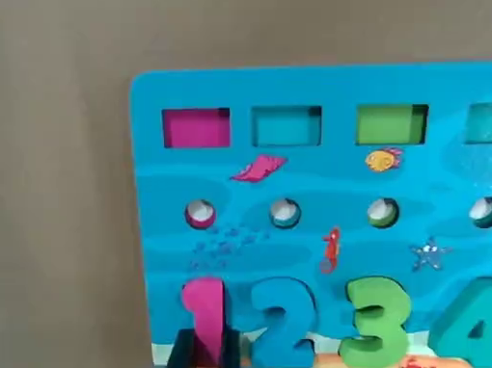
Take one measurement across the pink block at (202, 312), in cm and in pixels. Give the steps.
Physical size ~ 3.5 cm
Opposite edges: (202, 277), (202, 365)
Size in pixels = 365 - 277 = 88 px
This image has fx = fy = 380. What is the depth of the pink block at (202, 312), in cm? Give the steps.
Distance from the camera = focal length * physical size / size in pixels = 380 * 3.5 / 88 = 15.1 cm
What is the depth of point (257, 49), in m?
0.130
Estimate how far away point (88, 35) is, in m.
0.132
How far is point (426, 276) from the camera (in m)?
0.142
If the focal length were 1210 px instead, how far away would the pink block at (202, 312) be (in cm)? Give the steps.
Distance from the camera = focal length * physical size / size in pixels = 1210 * 3.5 / 88 = 48.1 cm
